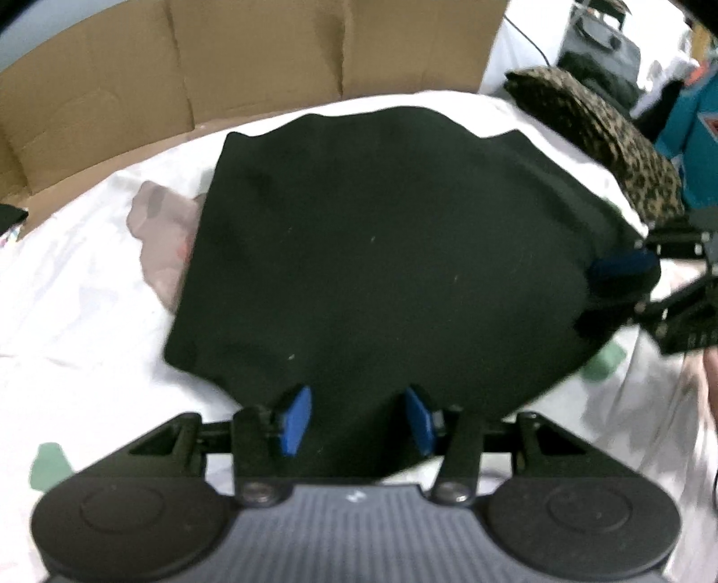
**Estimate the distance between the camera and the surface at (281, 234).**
0.192 m

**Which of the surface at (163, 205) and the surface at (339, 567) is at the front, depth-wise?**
the surface at (339, 567)

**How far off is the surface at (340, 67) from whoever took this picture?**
0.353 m

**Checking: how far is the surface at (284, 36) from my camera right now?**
0.295 m

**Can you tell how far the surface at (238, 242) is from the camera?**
0.190 m

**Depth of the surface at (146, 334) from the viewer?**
0.175 m

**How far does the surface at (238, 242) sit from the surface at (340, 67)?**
0.333 m

